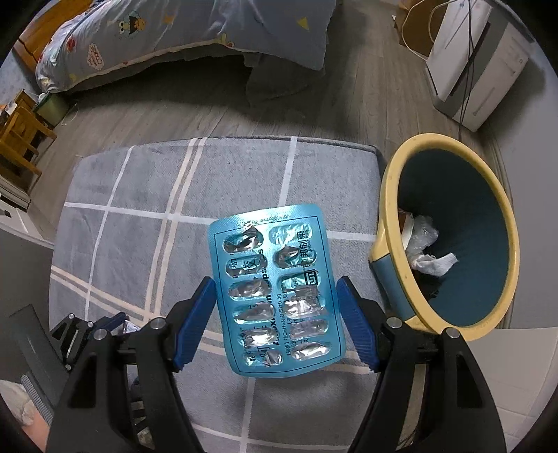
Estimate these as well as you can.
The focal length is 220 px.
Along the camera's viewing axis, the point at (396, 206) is 7.0 inches out.
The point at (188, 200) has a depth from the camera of 9.1 inches.
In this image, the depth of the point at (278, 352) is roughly 3.9 inches.
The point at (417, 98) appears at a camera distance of 22.8 inches.
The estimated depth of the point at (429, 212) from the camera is 13.0 inches.
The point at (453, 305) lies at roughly 9.4 inches from the camera.
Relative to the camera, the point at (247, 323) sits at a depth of 4.1 inches.
